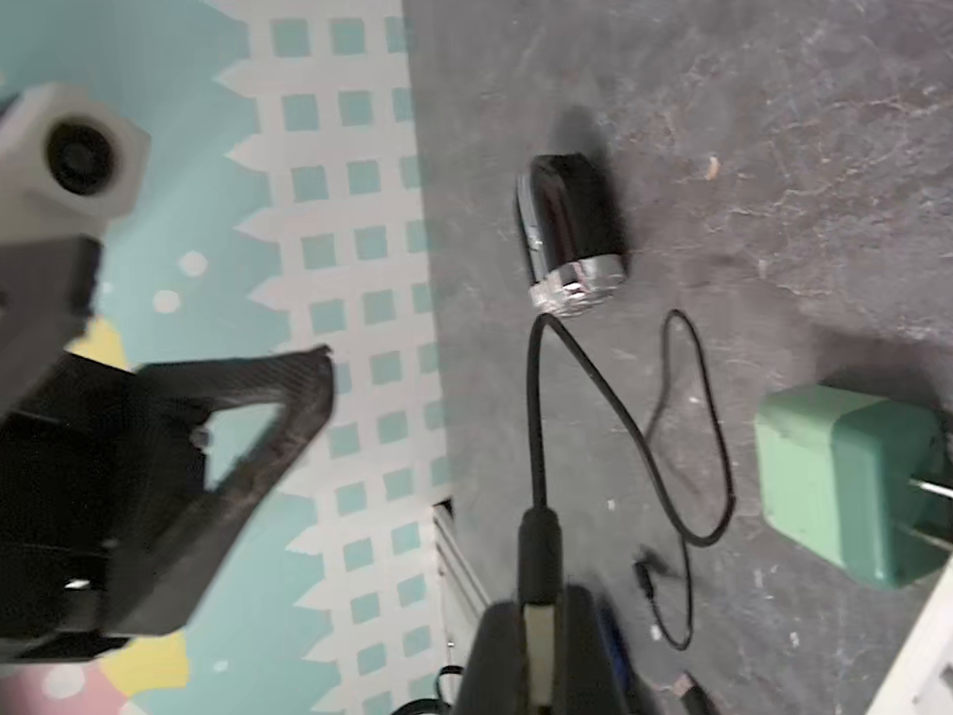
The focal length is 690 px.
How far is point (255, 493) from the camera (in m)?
0.167
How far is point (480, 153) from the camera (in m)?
0.466
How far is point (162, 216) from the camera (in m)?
0.596
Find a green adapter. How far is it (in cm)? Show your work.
Position in the image: (849, 449)
Endpoints: (761, 501), (947, 472)
Apparent size = √((947 − 761)² + (501 − 472)²) = 188 px
True size ≈ 5.2 cm
Distance from the camera = focal length × true size / apparent size = 690 × 5.2 / 188 = 19.1 cm
